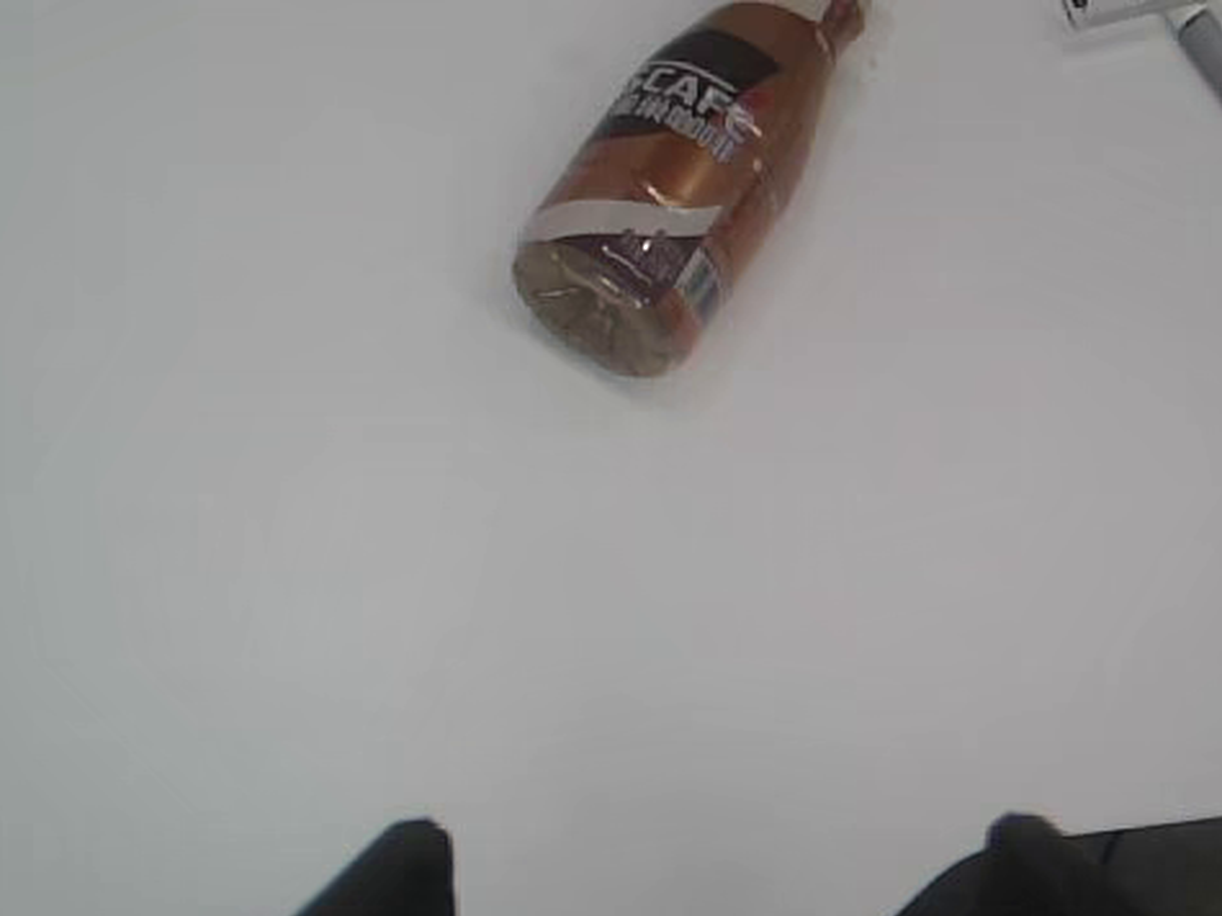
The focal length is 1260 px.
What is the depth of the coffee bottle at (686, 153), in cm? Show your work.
Physical size ≈ 5.7 cm
Edge pixels: (612, 103), (778, 216)
Size in pixels = √((778 - 612)² + (216 - 103)²) = 201 px
Distance = focal length × physical size / size in pixels = 1260 × 5.7 / 201 = 35.7 cm
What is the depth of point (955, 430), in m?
0.40
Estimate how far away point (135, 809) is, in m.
0.34
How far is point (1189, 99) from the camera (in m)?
0.44
